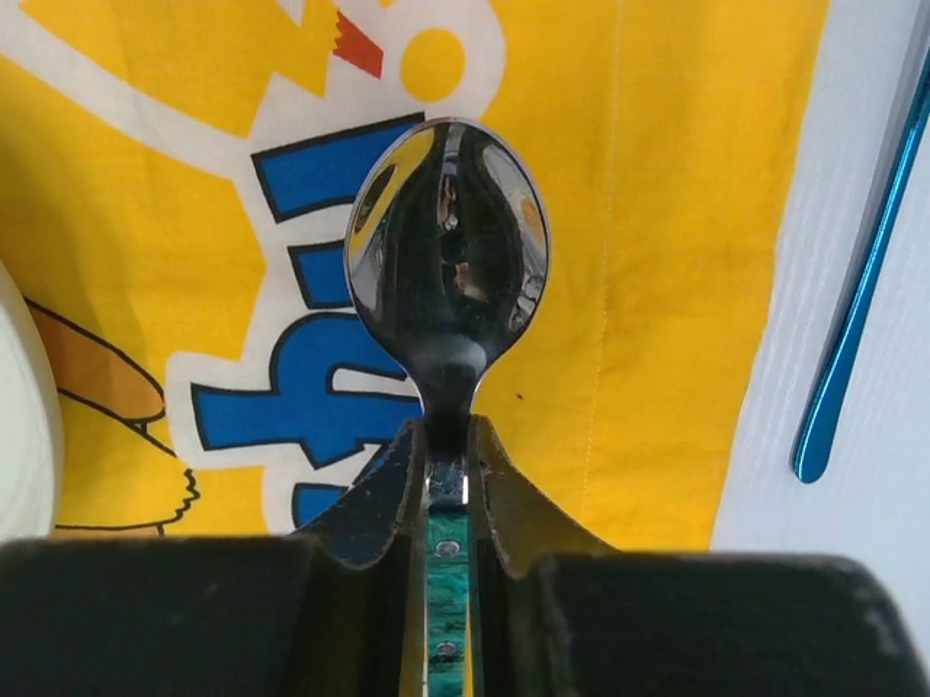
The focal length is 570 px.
In this photo, the way the thin blue utensil handle seen at (821, 417) must go, left or right, to reach the spoon seen at (446, 238) is left.
the depth move for the thin blue utensil handle seen at (821, 417) to reach the spoon seen at (446, 238), relative to the camera, is closer
Vertical direction in the photo, the thin blue utensil handle seen at (821, 417) to the spoon seen at (446, 238): up.
